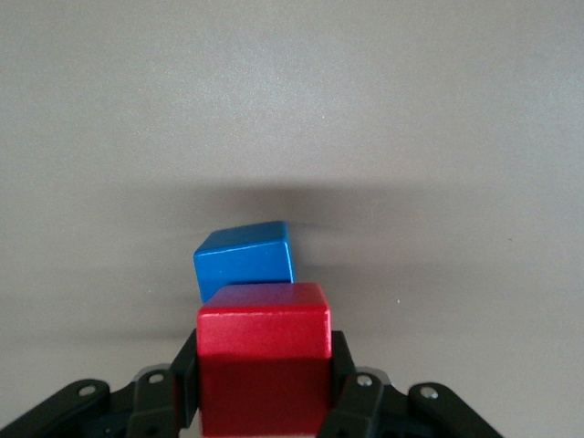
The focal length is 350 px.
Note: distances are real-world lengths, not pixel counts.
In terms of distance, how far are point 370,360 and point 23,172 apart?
10.14 inches

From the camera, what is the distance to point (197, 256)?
181 mm

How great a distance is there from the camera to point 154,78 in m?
0.207

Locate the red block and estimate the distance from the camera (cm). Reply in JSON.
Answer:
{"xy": [265, 357], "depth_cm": 13.5}

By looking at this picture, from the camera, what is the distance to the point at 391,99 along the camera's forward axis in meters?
0.215

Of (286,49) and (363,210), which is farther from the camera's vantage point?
(363,210)

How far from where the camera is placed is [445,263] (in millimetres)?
237

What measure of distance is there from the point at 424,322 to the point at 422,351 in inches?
0.89

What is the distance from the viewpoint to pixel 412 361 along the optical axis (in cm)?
25.1

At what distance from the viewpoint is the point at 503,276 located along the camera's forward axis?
24.1cm

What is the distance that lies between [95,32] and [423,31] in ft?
0.629

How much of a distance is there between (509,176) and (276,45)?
0.169m

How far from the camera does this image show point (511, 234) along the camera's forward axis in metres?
0.235

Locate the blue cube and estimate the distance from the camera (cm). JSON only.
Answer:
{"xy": [244, 261], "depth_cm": 18.2}

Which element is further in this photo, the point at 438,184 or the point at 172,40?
the point at 438,184

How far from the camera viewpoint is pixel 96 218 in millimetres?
222

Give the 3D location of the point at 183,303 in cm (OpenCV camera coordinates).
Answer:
(-7.4, 5.5, 23.5)

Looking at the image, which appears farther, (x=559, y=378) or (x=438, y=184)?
(x=559, y=378)

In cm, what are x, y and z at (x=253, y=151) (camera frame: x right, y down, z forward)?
(-2.5, -4.2, 21.8)
